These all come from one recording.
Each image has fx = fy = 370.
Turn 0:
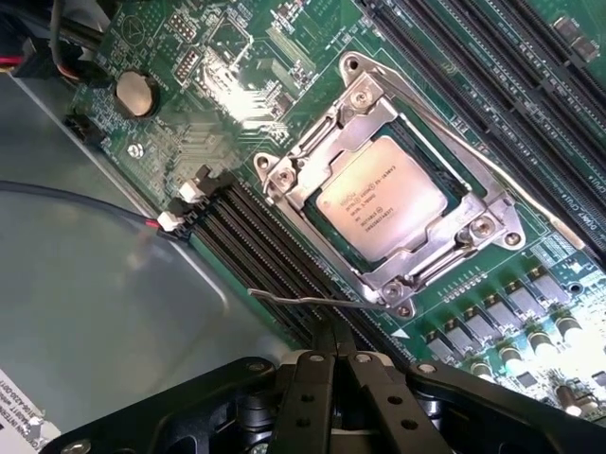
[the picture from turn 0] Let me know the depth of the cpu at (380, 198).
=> 15.3cm.
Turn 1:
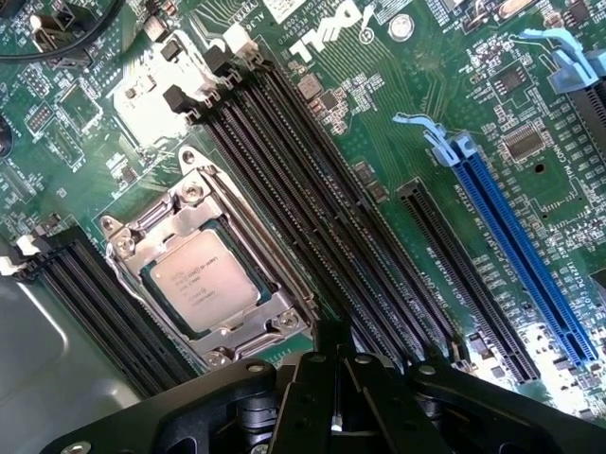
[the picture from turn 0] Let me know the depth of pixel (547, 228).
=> 14.5cm.
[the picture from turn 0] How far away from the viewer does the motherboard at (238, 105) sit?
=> 16.7cm.
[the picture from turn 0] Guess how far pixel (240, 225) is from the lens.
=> 18.3cm.
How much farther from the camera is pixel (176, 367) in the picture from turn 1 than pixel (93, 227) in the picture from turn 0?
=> 2.5cm.
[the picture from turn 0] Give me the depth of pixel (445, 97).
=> 13.9cm.
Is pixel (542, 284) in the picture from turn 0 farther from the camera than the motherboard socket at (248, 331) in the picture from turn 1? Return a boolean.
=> False
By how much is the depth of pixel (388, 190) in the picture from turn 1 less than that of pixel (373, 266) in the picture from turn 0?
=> 2.4cm.
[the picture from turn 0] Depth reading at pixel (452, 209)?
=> 14.8cm.
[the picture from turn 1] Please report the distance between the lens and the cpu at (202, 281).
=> 16.6cm.
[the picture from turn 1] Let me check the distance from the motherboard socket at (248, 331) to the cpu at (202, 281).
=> 3.1cm.
